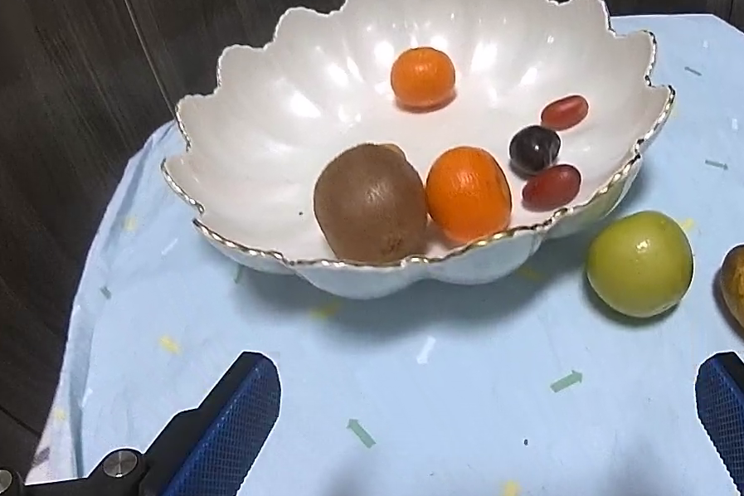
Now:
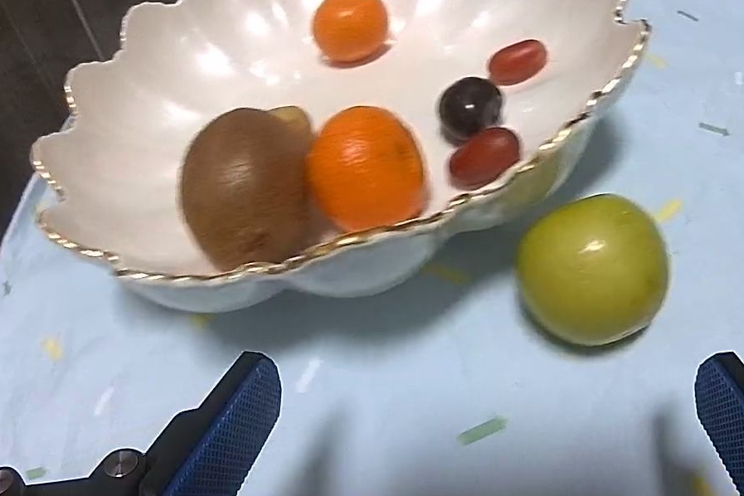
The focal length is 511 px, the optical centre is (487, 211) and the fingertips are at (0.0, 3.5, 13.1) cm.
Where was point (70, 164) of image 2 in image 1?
[196, 183]
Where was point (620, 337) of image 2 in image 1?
[662, 310]
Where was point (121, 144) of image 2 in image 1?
[228, 169]
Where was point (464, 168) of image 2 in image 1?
[538, 195]
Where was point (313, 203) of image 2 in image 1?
[431, 218]
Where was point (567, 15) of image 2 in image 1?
[603, 76]
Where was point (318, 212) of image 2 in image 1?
[433, 225]
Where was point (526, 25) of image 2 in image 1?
[568, 82]
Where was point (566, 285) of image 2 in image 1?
[625, 272]
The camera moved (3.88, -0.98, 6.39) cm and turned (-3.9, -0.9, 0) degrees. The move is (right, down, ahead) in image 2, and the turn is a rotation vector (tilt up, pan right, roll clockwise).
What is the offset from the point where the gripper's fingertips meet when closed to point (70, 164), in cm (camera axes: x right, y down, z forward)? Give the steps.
In image 1: (196, 183)
Lens distortion: too large to triangulate
Depth ≈ 17.0 cm
Right of the camera ≈ -18.6 cm
Down from the camera ≈ -2.1 cm
From the fingertips = (right, down, depth) - fingertips = (-18.6, -2.1, 17.0) - (0.0, 3.5, 13.1) = (-18.6, -5.6, 3.9) cm
Between the fingers? no
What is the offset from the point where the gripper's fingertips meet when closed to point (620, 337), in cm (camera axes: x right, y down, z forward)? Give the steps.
In image 1: (662, 310)
Lens distortion: small
With the camera's turn undone = (662, 310) rotated by (3.9, 0.9, 0) degrees = (669, 275)
Parallax in y = 275 - 337 = -62 px
Pixels from centre = 275 - 211 = 64 px
Depth = (focal length · move down - pixels from centre · move ahead) / parallax = (511 · (-0.98) - 64 · 6.39) / (-62) = (-500.78 - 408.96) / (-62) = -909.74 / (-62) = 14.7 cm
Right of the camera ≈ 4.0 cm
Down from the camera ≈ 3.8 cm
From the fingertips = (right, down, depth) - fingertips = (4.0, 3.8, 14.7) - (0.0, 3.5, 13.1) = (4.0, 0.3, 1.6) cm
Between the fingers? maybe
